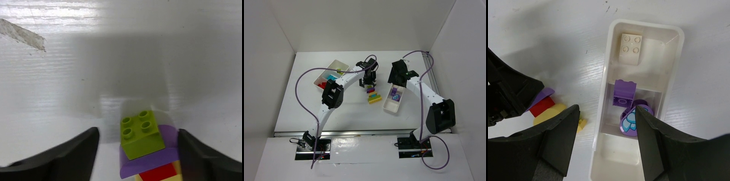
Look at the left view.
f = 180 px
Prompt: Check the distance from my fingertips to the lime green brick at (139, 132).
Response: 0.013 m

